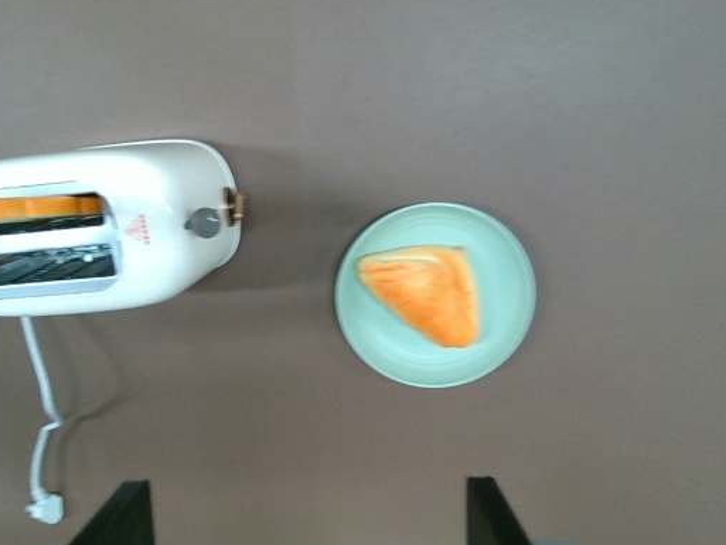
**Looking at this frame, how far are the fingertips from the toaster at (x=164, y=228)?
Options: 0.146m | 0.460m | 0.214m | 0.314m**
0.314m

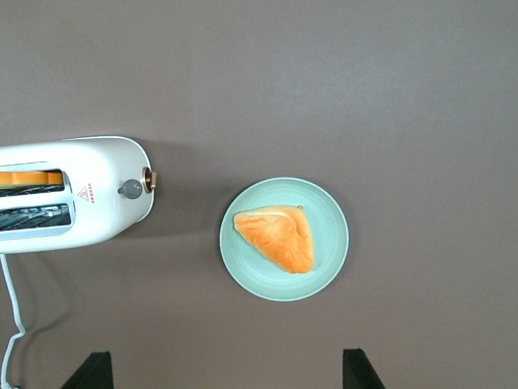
**Looking at this frame, how far are the fingertips from the toaster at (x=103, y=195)?
Options: 0.356m | 0.554m**
0.356m

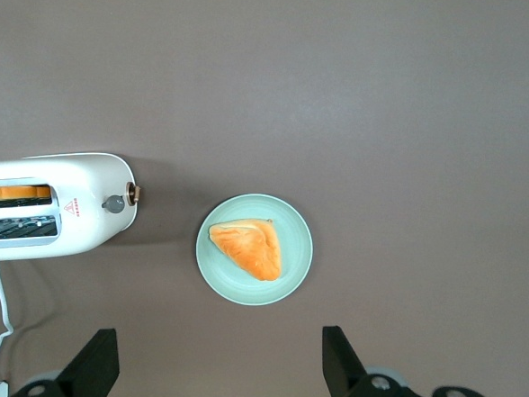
**Looking at this frame, how far are the fingertips from the toaster?
Options: 0.379m | 0.230m**
0.379m

